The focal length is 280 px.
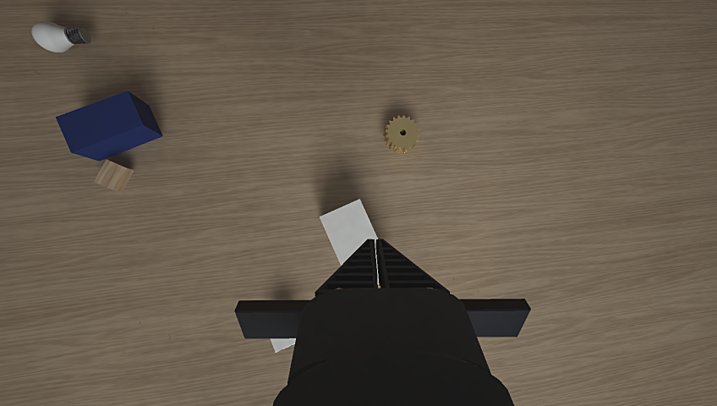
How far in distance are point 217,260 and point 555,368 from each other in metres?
0.391

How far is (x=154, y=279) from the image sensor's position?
0.281 meters

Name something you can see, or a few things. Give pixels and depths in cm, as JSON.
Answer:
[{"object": "block", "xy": [348, 229], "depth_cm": 27.1}, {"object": "gear", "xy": [405, 130], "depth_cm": 31.1}, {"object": "bulb", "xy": [58, 36], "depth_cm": 27.3}]

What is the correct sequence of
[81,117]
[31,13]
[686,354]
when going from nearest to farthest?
[81,117] < [31,13] < [686,354]

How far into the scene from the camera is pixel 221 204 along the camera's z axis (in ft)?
0.968

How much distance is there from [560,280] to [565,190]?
0.350 feet

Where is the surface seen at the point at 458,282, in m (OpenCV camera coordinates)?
(0.112, 0.089, 0.314)

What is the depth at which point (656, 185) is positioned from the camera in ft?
1.160

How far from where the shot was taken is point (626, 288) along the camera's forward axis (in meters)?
0.336

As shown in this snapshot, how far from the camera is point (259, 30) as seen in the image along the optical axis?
0.317 meters

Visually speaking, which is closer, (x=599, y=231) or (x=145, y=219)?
(x=145, y=219)

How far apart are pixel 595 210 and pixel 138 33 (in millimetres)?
560

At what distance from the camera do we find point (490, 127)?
33.6 centimetres

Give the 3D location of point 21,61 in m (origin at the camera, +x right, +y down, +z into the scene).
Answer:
(-0.344, -0.145, 0.287)

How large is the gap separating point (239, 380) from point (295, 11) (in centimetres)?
40.3

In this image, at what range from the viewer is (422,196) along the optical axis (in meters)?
0.319

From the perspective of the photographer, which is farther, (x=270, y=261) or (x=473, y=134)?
(x=473, y=134)

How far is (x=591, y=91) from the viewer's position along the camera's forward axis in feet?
1.168
